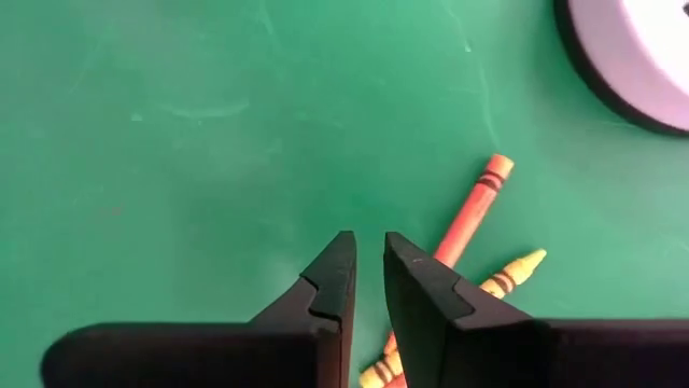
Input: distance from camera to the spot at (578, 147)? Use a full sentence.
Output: The picture puts the spot at (578, 147) at a depth of 147 mm.
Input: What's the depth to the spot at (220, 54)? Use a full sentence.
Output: Relative to the camera, the spot at (220, 54) sits at a depth of 147 mm.
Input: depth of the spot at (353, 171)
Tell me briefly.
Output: The depth at the spot at (353, 171) is 147 mm.
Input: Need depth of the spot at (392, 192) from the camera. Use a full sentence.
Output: From the viewpoint of this photo, the spot at (392, 192) is 147 mm away.
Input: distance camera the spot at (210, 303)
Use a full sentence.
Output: Judging by eye, the spot at (210, 303) is 148 mm from the camera.
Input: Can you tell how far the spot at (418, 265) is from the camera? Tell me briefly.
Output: The spot at (418, 265) is at a depth of 81 mm.
